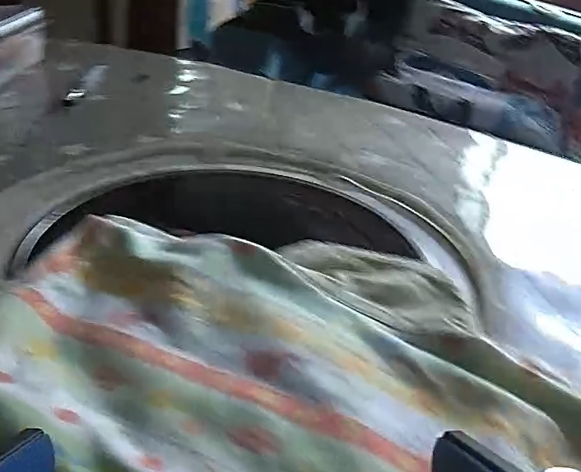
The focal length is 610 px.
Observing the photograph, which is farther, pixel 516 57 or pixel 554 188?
pixel 516 57

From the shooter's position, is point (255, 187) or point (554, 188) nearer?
point (255, 187)

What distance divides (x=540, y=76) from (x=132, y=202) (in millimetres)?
1631

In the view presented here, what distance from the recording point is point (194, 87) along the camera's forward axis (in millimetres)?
608

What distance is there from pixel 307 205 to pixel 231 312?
161mm

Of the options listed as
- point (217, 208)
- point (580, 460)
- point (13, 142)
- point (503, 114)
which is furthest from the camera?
point (503, 114)

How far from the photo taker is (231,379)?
0.214 m

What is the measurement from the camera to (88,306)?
0.254m

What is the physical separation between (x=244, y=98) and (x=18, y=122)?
217 mm

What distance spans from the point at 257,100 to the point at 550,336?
0.388 meters

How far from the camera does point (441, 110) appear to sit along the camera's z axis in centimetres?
168.2

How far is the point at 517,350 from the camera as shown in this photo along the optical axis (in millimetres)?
271

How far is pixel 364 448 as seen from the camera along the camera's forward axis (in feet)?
0.626

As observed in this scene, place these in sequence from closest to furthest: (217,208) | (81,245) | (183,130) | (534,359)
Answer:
(534,359) → (81,245) → (217,208) → (183,130)

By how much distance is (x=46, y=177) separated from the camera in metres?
0.397

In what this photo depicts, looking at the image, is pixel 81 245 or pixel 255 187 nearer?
pixel 81 245

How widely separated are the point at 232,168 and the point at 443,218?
0.502 feet

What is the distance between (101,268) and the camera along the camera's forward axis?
280mm

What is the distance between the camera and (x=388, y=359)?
24.0 cm

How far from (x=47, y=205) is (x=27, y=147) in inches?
4.07

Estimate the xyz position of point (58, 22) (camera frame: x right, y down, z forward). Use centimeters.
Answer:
(-116.2, -111.9, 283.5)

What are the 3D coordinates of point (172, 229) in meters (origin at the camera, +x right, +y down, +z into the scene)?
(-0.070, -0.004, 0.356)

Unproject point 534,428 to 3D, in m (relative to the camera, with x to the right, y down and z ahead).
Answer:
(0.095, 0.071, 0.212)
